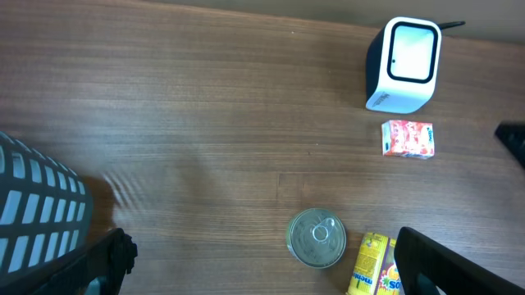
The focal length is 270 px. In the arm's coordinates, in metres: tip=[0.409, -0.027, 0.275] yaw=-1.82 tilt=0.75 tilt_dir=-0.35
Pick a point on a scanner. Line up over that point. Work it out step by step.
Scanner: pixel (403, 63)
Spot straight below the gripper: (241, 230)
Gap right in the picture ≈ 0.224 m
Gap up in the picture ≈ 0.235 m
Picture right, in the arm's axes = (cos(yaw), sin(yaw)) = (cos(-1.82), sin(-1.82)) = (-0.247, -0.969)
Picture up, in the arm's axes = (-sin(yaw), cos(yaw)) = (0.969, -0.247)
Move = gap right × picture right + gap up × picture up = 0.224 × (-0.247, -0.969) + 0.235 × (0.969, -0.247) = (0.172, -0.275) m
New position = tip + move = (0.409, -0.027) + (0.172, -0.275) = (0.581, -0.302) m
Length of the move = √(0.172² + (-0.275)²) = 0.324 m
Lined up to begin with (within 0.02 m)? 0.324 ≥ 0.02, so no
